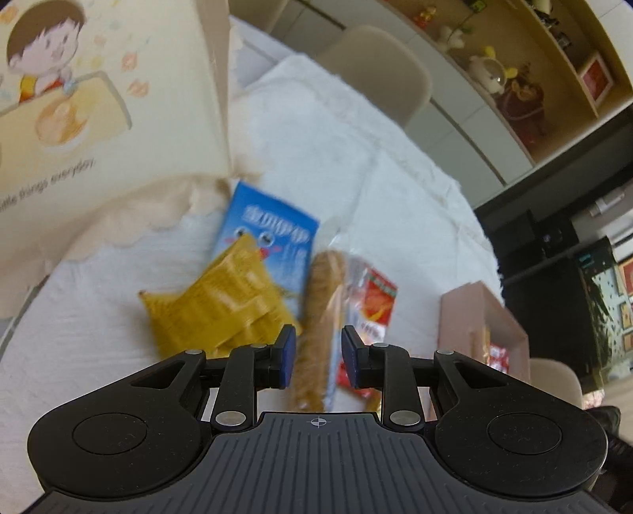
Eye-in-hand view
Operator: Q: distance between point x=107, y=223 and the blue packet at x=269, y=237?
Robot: Close to 136 millimetres.
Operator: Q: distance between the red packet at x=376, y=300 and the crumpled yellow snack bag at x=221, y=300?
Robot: Close to 176 millimetres.
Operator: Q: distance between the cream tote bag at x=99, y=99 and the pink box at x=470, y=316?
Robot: Close to 432 millimetres.
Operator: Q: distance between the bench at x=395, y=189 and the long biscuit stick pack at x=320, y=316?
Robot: Close to 289 millimetres.
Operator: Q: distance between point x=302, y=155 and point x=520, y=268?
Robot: Close to 2332 millimetres.
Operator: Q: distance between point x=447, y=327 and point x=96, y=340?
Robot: Close to 383 millimetres.
